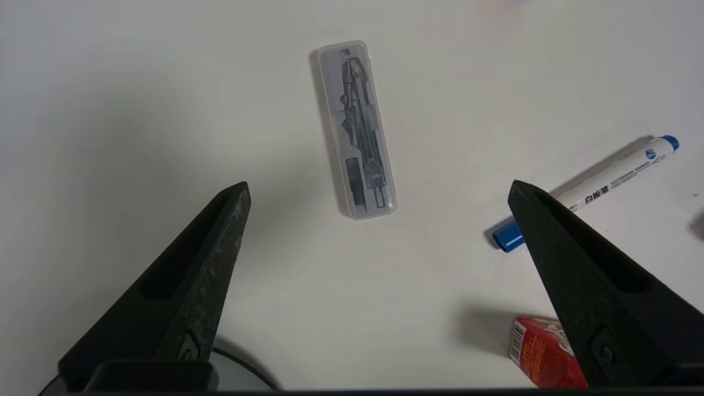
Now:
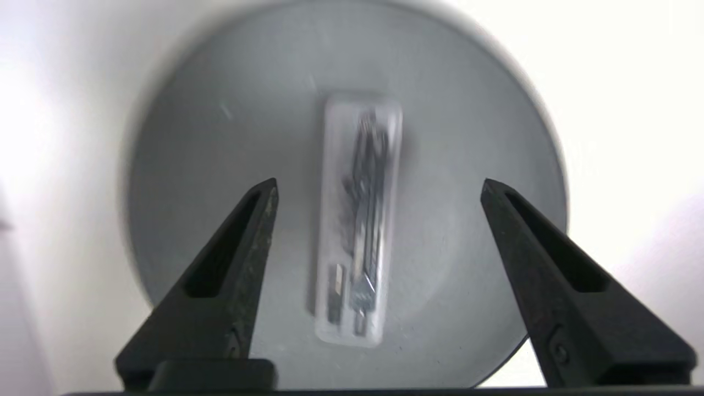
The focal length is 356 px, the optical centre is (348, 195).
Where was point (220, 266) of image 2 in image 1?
on the gripper
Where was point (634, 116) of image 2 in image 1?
[329, 333]
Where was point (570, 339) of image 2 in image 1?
on the gripper
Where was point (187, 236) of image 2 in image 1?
out of view
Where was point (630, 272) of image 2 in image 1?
out of view
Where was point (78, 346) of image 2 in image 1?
out of view
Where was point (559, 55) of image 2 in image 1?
[271, 313]
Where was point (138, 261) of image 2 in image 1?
out of view
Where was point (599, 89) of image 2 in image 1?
[302, 324]
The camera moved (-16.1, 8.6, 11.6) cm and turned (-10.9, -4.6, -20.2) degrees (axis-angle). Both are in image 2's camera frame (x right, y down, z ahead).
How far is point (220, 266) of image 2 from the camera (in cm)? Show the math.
Same point in image 1: it moves with the camera, so can't triangulate
Depth ≈ 9.0 cm
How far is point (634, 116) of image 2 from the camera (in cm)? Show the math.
Same point in image 1: (329, 333)
Lens distortion: small
Without the rotation = (329, 333) rotated by (10.9, 4.6, 20.2) degrees = (325, 251)
Disparity in x = 325 − 634 = -309 px
Pixels from centre = 325 − 348 = -23 px
Depth = (focal length × move right − pixels from centre × move ahead) / disparity = (356 × (-16.1) − (-23) × 11.6) / (-309) = (-5731.6 − (-266.8)) / (-309) = -5464.8 / (-309) = 17.7 cm
